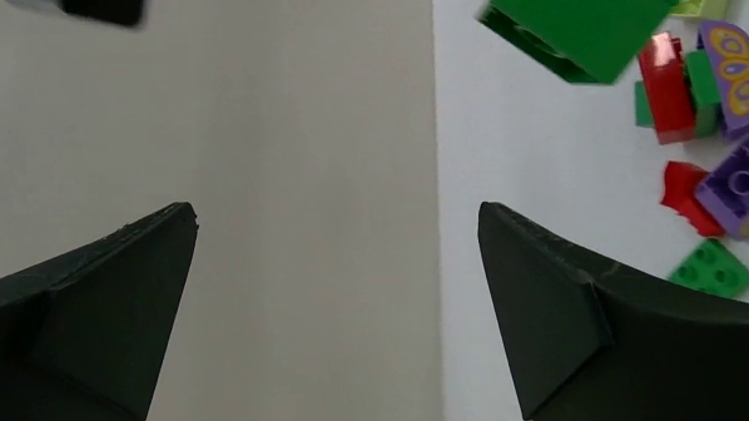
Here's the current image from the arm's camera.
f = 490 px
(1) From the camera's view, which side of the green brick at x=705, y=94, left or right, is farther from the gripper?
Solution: right
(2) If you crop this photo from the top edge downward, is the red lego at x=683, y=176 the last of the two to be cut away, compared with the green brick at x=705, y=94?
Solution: yes
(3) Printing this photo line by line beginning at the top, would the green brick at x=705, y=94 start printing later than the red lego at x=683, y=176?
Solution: no
